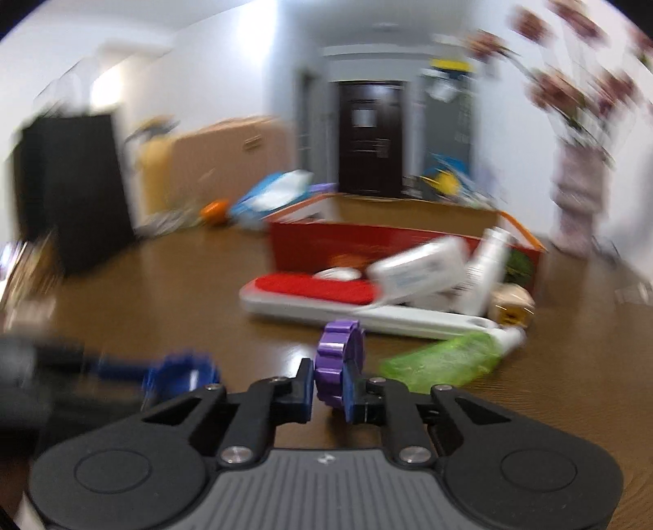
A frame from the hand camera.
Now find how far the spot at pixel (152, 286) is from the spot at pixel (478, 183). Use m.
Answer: 2.726 m
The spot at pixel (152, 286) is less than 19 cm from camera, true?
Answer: no
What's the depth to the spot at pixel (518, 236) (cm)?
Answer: 35.7 cm
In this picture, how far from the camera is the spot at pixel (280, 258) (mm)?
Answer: 383 mm
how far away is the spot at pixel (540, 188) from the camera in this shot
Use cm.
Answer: 106.5 cm
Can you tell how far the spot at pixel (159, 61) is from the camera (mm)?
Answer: 2409 mm
